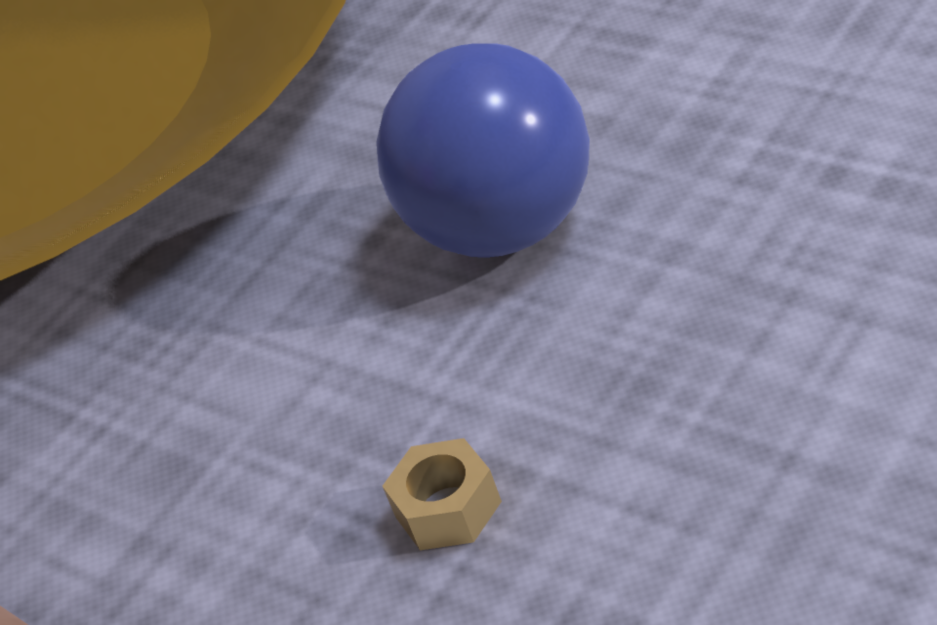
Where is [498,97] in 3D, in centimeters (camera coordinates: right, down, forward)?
(0.5, -3.8, 34.5)

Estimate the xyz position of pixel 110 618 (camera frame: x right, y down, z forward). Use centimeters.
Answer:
(-6.1, 5.2, 32.9)

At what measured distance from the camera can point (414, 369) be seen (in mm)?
354

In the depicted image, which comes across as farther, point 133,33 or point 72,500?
point 133,33

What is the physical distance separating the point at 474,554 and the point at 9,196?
15.6 cm

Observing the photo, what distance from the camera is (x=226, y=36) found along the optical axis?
44.0 centimetres

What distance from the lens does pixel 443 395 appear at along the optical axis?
347 mm

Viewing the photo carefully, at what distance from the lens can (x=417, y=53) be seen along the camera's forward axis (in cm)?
42.7

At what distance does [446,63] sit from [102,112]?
11.4cm

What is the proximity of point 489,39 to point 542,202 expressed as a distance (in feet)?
0.28

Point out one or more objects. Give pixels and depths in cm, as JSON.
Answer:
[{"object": "ball", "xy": [482, 149], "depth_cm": 34.3}]

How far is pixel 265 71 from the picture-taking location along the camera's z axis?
0.41m

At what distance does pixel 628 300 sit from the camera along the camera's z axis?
0.35m

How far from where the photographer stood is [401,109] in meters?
0.35

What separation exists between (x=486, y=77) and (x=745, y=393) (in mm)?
73

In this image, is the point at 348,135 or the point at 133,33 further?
the point at 133,33

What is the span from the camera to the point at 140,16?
18.11 inches
